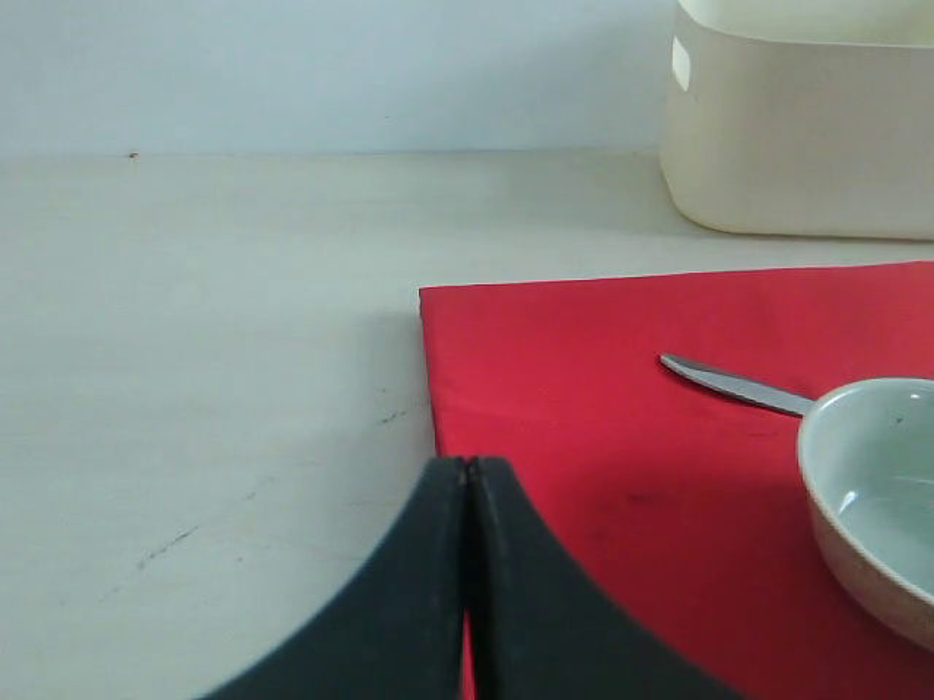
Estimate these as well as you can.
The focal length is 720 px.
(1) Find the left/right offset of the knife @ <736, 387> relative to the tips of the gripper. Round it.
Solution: Right 14 cm
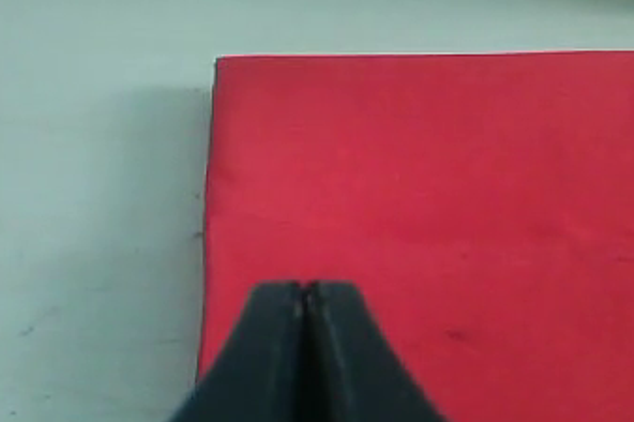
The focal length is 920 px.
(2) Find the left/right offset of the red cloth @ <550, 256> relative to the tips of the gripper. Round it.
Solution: Right 10 cm
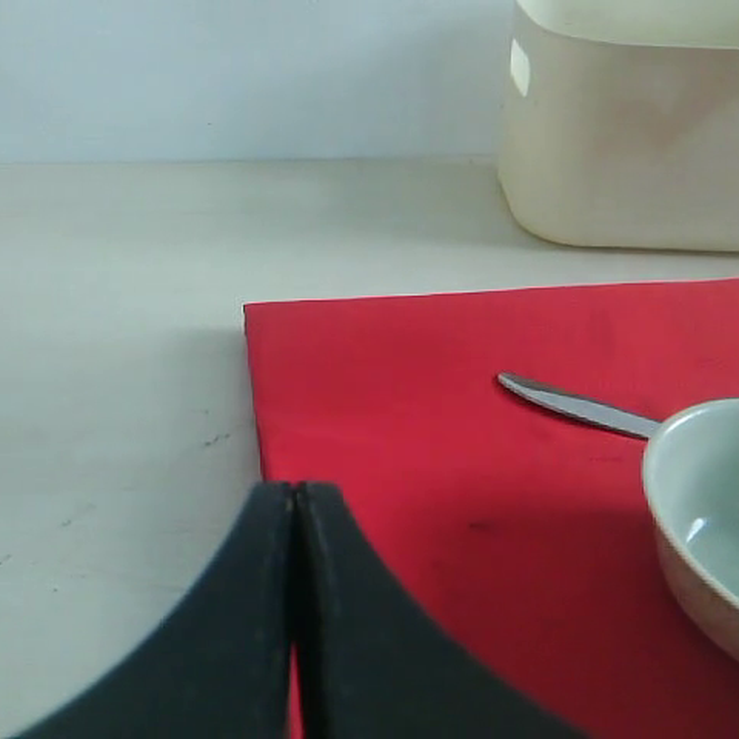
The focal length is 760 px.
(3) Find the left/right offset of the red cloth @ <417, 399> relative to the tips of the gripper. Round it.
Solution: Right 6 cm
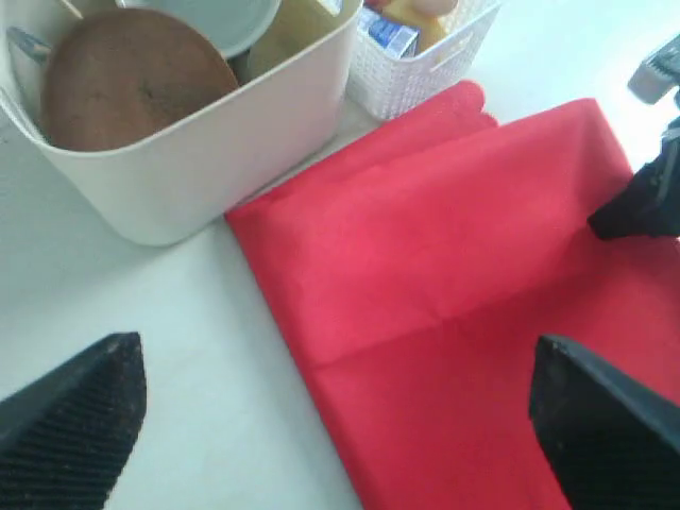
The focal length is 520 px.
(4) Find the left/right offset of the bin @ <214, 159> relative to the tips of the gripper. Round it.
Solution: Left 9 cm
